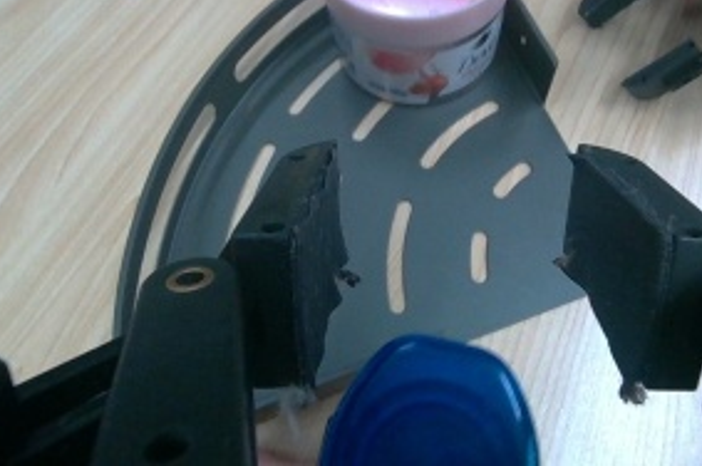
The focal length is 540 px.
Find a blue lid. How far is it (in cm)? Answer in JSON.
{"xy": [435, 405], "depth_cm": 8.5}
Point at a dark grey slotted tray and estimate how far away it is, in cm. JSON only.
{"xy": [460, 308], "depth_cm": 24.9}
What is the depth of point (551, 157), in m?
0.283
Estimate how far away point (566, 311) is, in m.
0.248
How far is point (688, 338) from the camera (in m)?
0.077
